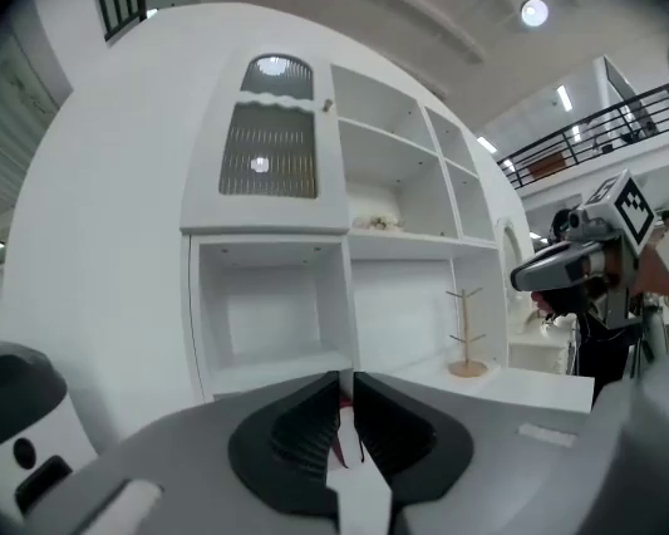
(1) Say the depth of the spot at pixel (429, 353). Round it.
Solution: 73 centimeters.
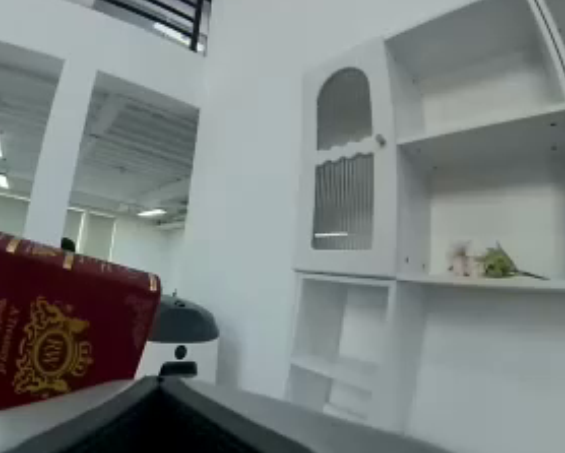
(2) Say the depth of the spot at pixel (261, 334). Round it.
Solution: 126 centimeters.
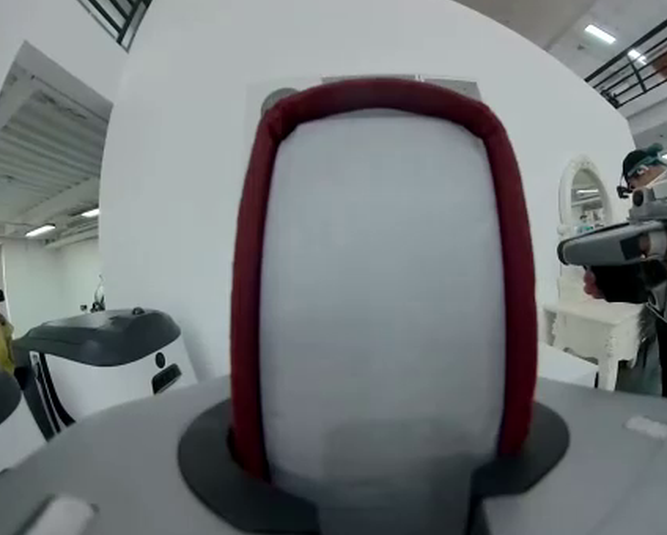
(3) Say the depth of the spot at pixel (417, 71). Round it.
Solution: 78 centimeters.
